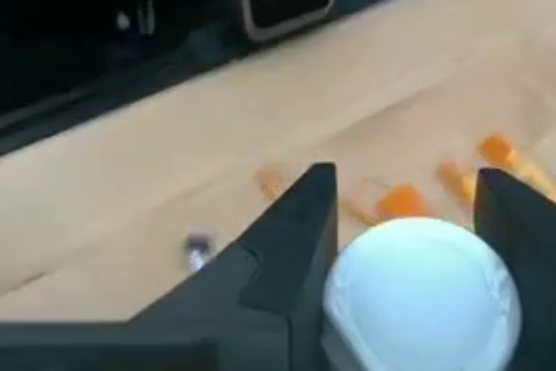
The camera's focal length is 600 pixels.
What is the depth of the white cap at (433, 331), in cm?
7.9
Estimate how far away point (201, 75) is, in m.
0.25
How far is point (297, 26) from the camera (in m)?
0.26
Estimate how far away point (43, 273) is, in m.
0.19
